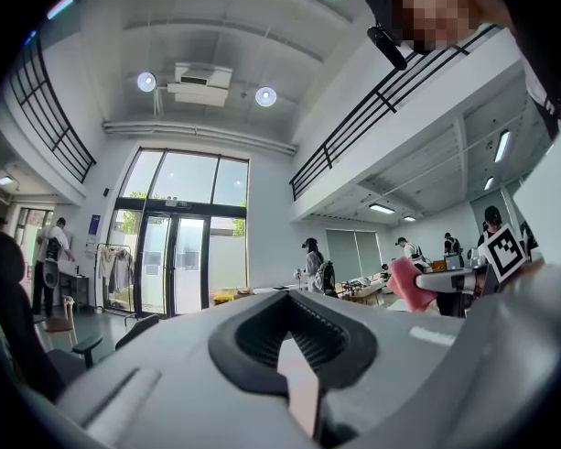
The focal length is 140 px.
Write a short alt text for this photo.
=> A wide-angle view of a bright, high-ceilinged workspace with people busy in the background.
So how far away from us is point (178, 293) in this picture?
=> 240 cm
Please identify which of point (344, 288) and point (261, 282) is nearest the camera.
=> point (261, 282)
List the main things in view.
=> In view are glass doors, ceiling lights, black railings, a clothes rack, chairs, tables, several people and part of a gripper.
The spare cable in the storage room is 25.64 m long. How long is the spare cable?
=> The spare cable is 25.64 m long.
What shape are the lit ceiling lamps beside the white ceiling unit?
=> They are round.
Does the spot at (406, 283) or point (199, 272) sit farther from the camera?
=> point (199, 272)
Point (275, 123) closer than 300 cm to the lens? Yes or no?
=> no
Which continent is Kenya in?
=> Kenya is in Africa.
